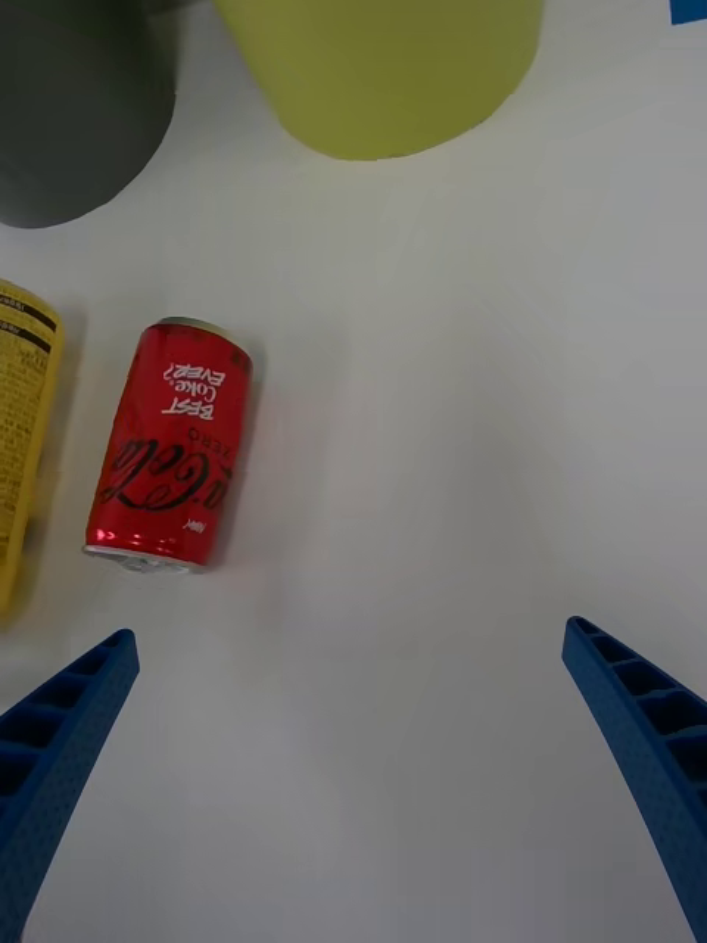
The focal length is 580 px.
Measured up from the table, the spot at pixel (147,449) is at 5 cm.
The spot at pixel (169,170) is 0 cm above the table.
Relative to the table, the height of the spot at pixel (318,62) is 6 cm.
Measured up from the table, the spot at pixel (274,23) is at 8 cm.
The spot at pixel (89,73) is 6 cm above the table.
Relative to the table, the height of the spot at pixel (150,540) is 5 cm.
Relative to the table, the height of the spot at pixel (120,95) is 4 cm.
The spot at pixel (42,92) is 7 cm above the table.
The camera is 24 cm above the table.
